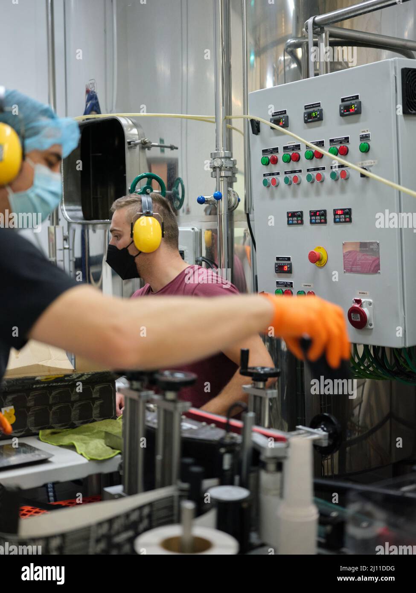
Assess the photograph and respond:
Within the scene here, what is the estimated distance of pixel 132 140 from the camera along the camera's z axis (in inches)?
123

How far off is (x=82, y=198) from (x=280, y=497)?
291 centimetres

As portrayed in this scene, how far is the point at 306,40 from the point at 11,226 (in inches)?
56.7

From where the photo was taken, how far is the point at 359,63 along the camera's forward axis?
9.02 ft

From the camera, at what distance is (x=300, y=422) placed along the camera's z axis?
2.80m

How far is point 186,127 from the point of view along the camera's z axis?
128 inches

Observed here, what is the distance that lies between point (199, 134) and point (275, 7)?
2.43 ft

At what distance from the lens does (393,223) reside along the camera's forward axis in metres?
2.14

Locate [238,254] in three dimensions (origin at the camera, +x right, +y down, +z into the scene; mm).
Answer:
(148, -205, 3047)

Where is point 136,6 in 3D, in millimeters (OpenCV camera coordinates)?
(-403, -1641, 3574)

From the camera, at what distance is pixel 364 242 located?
88.3 inches

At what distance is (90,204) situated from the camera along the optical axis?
3.66 m

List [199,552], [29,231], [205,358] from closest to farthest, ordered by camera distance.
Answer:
[199,552]
[205,358]
[29,231]

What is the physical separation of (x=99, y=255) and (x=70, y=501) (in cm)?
162

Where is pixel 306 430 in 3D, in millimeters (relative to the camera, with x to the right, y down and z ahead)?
(205, 277, 1311)

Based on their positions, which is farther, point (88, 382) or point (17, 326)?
point (88, 382)

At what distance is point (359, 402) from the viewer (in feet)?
9.16

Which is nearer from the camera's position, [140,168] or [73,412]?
[73,412]

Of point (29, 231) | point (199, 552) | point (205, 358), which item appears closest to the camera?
point (199, 552)

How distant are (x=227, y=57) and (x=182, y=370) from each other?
1.64 m

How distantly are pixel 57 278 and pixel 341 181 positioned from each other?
1.57 metres

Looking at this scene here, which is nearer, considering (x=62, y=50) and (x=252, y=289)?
(x=252, y=289)
